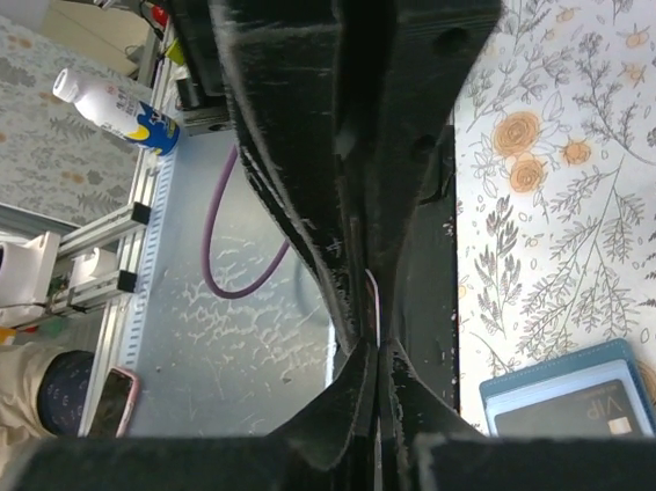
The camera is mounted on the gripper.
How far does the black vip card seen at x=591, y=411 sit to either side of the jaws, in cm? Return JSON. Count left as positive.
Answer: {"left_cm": -12.8}
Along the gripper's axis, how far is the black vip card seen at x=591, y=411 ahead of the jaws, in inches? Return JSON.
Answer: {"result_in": 2.1}
